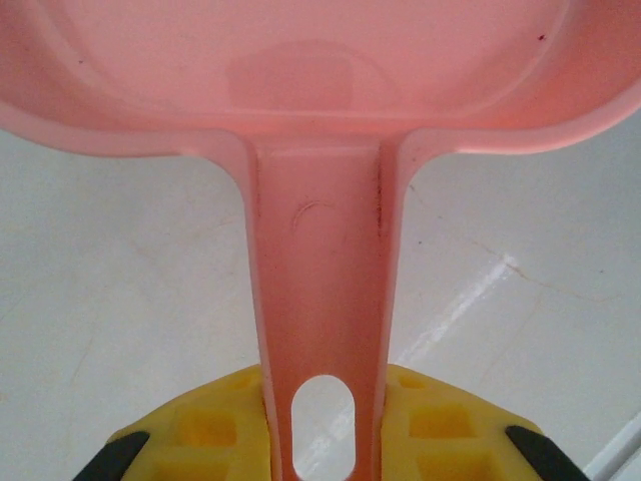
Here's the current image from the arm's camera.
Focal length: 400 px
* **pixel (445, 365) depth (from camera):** 22.5 centimeters.
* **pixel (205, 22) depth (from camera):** 8.4 centimeters.
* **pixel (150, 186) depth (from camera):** 21.1 centimeters.
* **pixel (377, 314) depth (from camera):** 7.3 centimeters.
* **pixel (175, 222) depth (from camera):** 21.2 centimeters.
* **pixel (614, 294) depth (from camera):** 23.2 centimeters.
